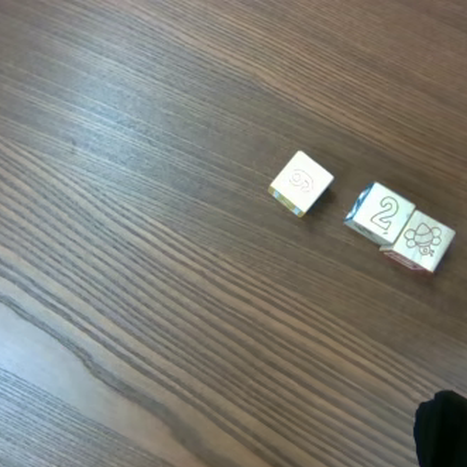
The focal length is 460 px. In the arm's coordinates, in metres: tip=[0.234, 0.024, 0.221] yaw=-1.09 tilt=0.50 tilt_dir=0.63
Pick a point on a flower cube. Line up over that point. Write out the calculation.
Flower cube: at (419, 243)
Going straight down, the gripper lands at: (232, 316)
Offset right in the picture ≈ 0.119 m
Offset up in the picture ≈ 0.052 m
Picture right, in the arm's axes = (cos(yaw), sin(yaw)) = (cos(-1.09), sin(-1.09)) = (0.462, -0.887)
Picture up, in the arm's axes = (-sin(yaw), cos(yaw)) = (0.887, 0.462)
Move = offset right × picture right + offset up × picture up = 0.119 × (0.462, -0.887) + 0.052 × (0.887, 0.462) = (0.101, -0.082) m
Goal = tip + move = (0.234, 0.024) + (0.101, -0.082) = (0.335, -0.058) m
Length of the move = √(0.101² + (-0.082)²) = 0.130 m
Lined up already (within 0.02 m)? 0.130 ≥ 0.02, so no
